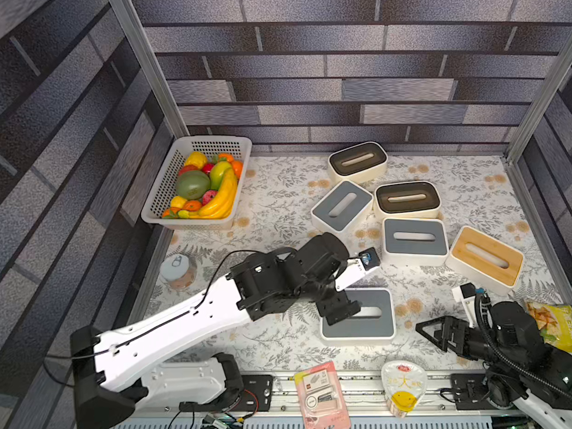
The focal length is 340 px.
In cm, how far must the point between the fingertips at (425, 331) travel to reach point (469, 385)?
16.5
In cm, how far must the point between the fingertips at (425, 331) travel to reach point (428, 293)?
17.1
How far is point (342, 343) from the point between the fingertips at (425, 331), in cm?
20.8
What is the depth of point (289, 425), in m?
0.722
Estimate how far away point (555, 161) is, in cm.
104.0
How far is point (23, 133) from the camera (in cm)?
58.9
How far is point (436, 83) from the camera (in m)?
1.061
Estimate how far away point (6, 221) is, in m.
0.562
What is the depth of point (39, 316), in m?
0.630
